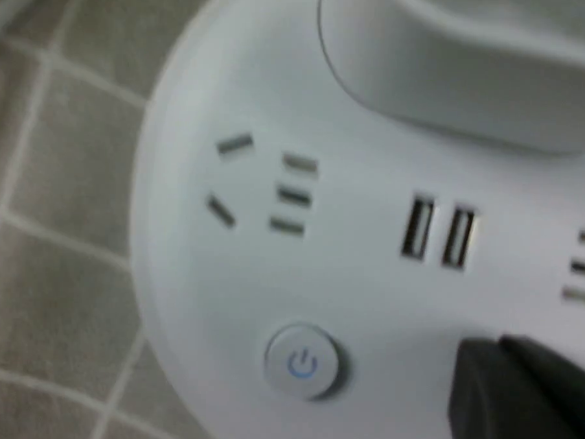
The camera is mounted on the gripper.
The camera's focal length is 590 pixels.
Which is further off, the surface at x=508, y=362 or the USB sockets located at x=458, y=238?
The USB sockets located at x=458, y=238.
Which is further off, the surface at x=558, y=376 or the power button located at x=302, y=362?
The power button located at x=302, y=362.
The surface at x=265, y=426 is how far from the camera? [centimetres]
13.0 centimetres.
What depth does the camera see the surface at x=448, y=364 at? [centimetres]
12.9 centimetres.
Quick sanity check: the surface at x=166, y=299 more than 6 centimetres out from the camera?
Yep.
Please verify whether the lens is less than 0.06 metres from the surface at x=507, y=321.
Nope.
